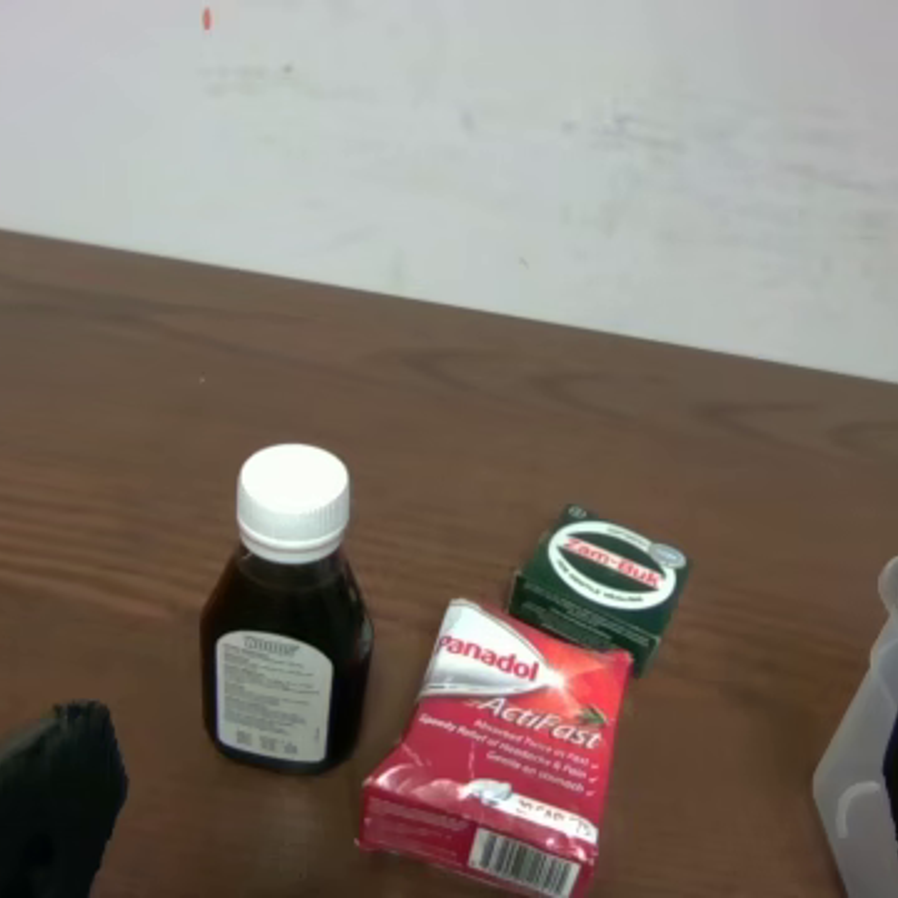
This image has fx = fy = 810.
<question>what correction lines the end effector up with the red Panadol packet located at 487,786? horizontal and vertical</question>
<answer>The horizontal and vertical correction to target the red Panadol packet located at 487,786 is 0.001 m right and 0.121 m down.</answer>
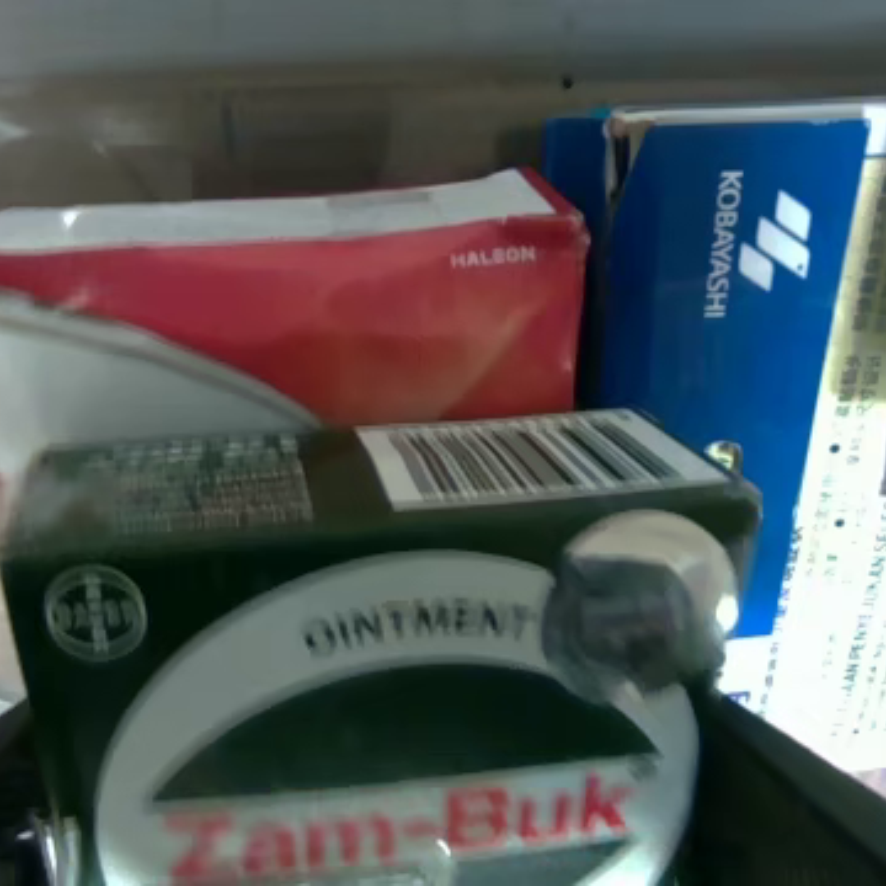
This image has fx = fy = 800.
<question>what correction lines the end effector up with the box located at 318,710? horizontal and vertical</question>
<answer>The horizontal and vertical correction to target the box located at 318,710 is 0.002 m left and 0.023 m up.</answer>
